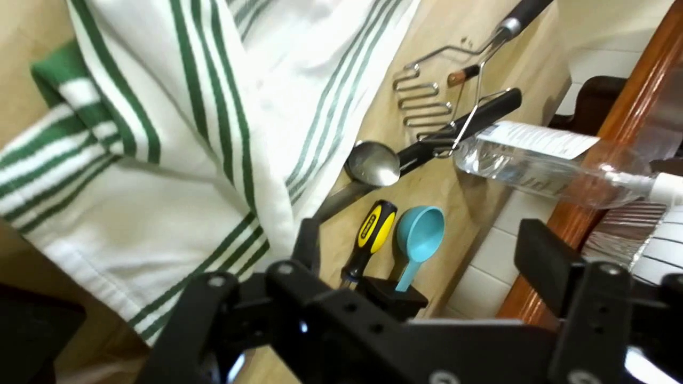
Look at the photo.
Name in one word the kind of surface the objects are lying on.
Countertop
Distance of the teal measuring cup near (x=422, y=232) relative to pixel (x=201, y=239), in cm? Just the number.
29
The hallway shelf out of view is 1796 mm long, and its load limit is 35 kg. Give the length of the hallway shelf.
1796 mm
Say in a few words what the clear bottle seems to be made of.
Transparent plastic
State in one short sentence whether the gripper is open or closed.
The gripper is open.
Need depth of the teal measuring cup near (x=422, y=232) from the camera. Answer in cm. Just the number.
48
